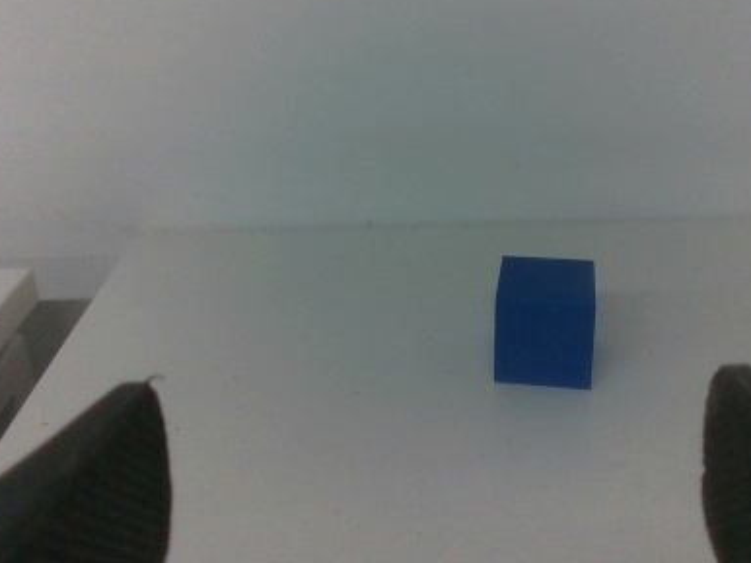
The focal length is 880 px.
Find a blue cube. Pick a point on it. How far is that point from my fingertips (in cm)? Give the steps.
Where the fingertips would meet: pixel (443, 428), depth ≈ 11.9 cm
Blue cube: pixel (547, 287), depth ≈ 45.6 cm
Ahead = object depth - fingertip depth = 45.6 - 11.9 = 33.7 cm
Right of the fingertips ≈ 6.4 cm
Down from the fingertips ≈ 0.8 cm
Distance = sqrt(ahead^2 + right^2 + down^2) = sqrt(33.7^2 + 6.4^2 + 0.8^2) = 34.3 cm
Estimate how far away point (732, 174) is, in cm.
62.3
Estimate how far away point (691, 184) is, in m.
0.626
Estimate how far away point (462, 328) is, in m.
0.516
